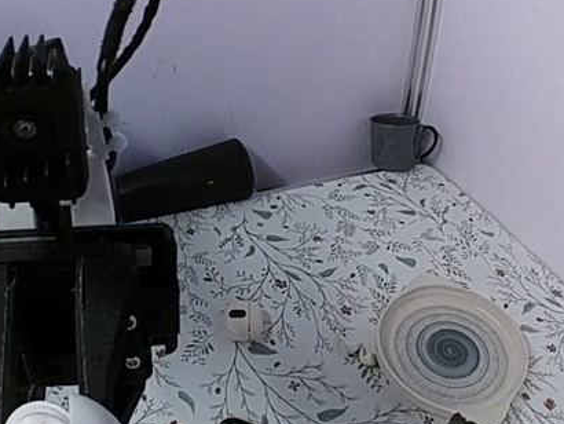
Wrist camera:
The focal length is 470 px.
The estimated depth of the black cylinder located at column 185, row 179 from the camera is 68.5 cm.
The z-distance from the camera to the plate located at column 453, row 350 is 50.1 cm.
The camera sees pixel column 176, row 314 at a depth of 19.0 cm.
Pixel column 201, row 48 sits 65.3 cm from the camera.
From where the picture was taken, pixel column 482, row 153 is about 73.7 cm away.
Comparing pixel column 264, row 197 with pixel column 380, row 317, the object at greater depth is pixel column 264, row 197.
